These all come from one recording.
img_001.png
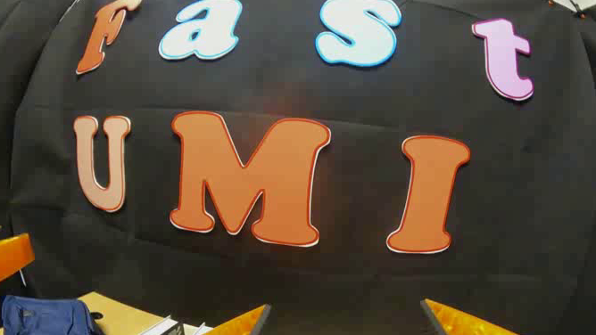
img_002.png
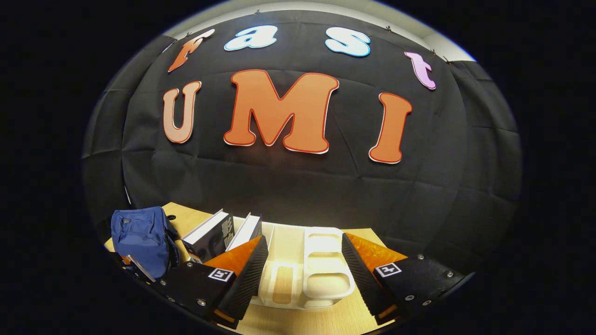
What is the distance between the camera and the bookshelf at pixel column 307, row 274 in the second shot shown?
The bookshelf at pixel column 307, row 274 in the second shot shown sits about 222 mm away.
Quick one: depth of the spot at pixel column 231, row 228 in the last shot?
About 319 mm from the camera.
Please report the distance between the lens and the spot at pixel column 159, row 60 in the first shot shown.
Looks like 639 mm.
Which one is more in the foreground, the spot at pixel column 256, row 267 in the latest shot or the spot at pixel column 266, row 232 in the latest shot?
It's the spot at pixel column 256, row 267 in the latest shot.
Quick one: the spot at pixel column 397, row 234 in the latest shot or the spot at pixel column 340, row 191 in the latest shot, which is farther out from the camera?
The spot at pixel column 397, row 234 in the latest shot is deeper.
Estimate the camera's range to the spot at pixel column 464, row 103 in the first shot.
527 mm from the camera.
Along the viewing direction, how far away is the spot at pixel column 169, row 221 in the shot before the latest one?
Roughly 653 mm from the viewpoint.
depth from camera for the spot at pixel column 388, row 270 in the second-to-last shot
It's 586 mm away.
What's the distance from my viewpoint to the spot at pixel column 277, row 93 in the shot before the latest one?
Approximately 590 mm.
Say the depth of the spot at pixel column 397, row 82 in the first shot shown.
Approximately 550 mm.
